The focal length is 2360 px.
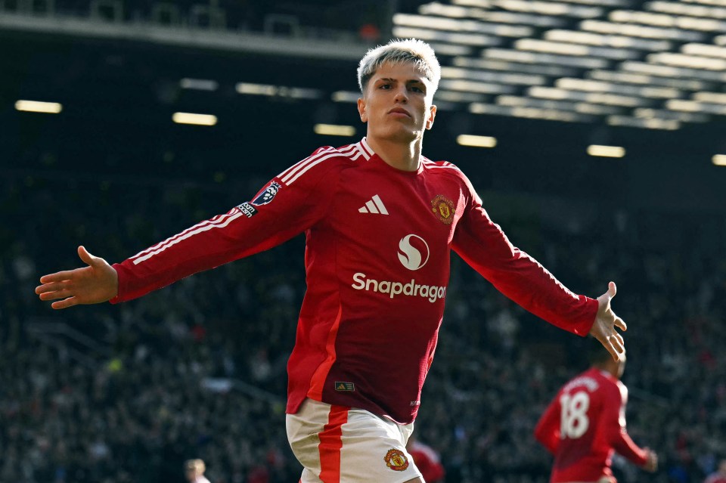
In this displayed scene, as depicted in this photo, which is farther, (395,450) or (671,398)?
(671,398)

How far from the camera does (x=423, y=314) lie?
348 inches

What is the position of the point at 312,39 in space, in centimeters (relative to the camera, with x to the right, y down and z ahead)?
(-96, -384, 4497)

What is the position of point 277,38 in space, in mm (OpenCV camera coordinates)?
(-1617, -3865, 44906)

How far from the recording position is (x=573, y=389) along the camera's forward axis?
19250mm

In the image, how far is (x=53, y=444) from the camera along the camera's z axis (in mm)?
39406

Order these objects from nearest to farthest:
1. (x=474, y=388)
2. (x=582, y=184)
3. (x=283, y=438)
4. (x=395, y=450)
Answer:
(x=395, y=450), (x=283, y=438), (x=474, y=388), (x=582, y=184)

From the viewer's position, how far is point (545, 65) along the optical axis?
4928 cm

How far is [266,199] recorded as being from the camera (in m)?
8.58

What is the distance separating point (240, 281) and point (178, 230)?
288cm

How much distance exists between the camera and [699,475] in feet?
152

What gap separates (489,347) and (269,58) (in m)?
13.8

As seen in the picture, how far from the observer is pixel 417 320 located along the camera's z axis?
8.82 metres

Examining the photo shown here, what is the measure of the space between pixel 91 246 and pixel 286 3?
1140 cm

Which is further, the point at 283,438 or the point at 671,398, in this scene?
the point at 671,398

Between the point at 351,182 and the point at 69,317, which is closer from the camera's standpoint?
the point at 351,182

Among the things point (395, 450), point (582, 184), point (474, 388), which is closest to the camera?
point (395, 450)

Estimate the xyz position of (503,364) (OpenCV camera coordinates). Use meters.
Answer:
(3.29, 2.89, 55.34)

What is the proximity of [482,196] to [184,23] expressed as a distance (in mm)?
19774

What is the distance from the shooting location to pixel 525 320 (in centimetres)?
6066

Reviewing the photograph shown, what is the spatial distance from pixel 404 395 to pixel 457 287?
52062 mm

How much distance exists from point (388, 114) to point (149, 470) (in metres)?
26.7

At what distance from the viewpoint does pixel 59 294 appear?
25.5ft
